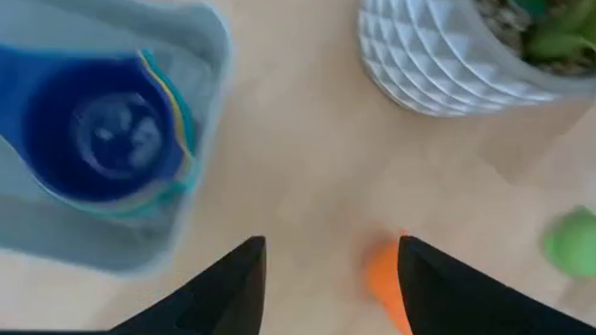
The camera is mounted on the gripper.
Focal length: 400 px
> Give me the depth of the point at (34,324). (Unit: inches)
Roughly 9.8 inches from the viewpoint.
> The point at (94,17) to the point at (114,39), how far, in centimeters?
That's roughly 1.8 centimeters.
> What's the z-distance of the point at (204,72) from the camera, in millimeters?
It's about 268 millimeters away.
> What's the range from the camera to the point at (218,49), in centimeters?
I'd say 26.6 centimeters.
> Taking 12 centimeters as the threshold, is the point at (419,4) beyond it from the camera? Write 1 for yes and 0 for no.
1
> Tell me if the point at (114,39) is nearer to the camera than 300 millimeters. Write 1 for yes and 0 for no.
1
